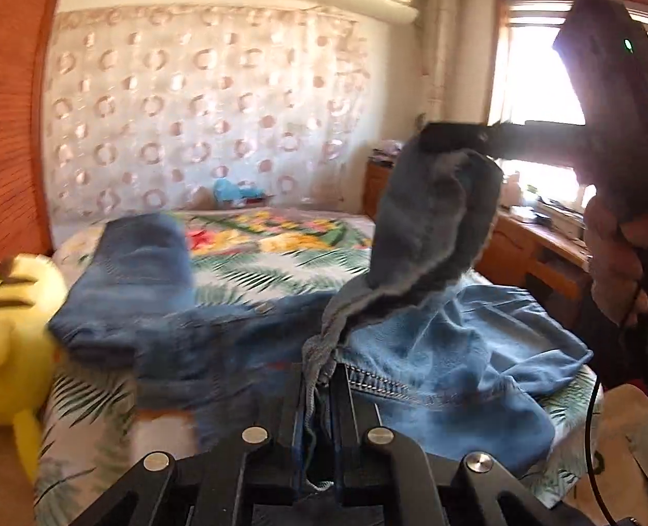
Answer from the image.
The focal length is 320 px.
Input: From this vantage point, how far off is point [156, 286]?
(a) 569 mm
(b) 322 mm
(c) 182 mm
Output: b
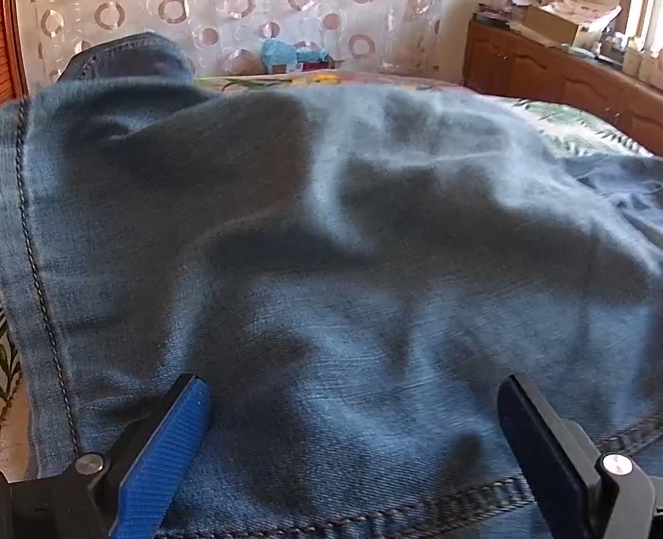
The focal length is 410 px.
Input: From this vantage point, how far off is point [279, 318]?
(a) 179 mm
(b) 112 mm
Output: b
